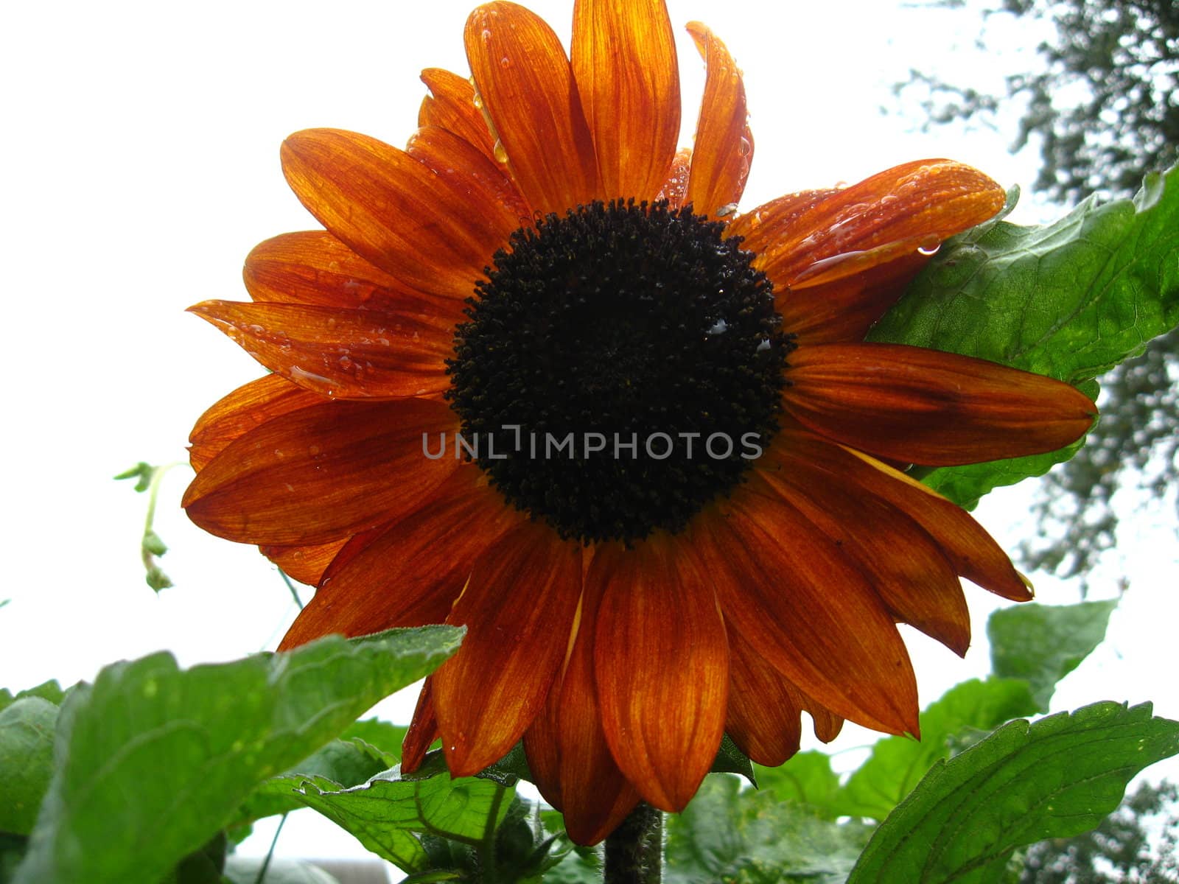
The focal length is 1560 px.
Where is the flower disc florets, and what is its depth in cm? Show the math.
Location: (618, 369)
Edges: (519, 508), (722, 225)
Size in the image = √((722 - 519)² + (508 - 225)²) = 348 px
True size ≈ 6.3 cm
Distance = focal length × true size / size in the image = 1560 × 6.3 / 348 = 28.2 cm
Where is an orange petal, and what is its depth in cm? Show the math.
Location: (931, 404)
Edges: (790, 387), (1092, 422)
Size in the image = √((1092 - 790)² + (422 - 387)²) = 304 px
True size ≈ 5.2 cm
Distance = focal length × true size / size in the image = 1560 × 5.2 / 304 = 26.7 cm
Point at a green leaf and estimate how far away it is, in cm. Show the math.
Location: (404, 811)
Edges: (265, 787), (504, 816)
Size in the image = √((504 - 265)² + (816 - 787)²) = 241 px
True size ≈ 4.4 cm
Distance = focal length × true size / size in the image = 1560 × 4.4 / 241 = 28.5 cm
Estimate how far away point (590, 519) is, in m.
0.28
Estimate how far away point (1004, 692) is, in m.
0.42
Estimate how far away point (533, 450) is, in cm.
28.5
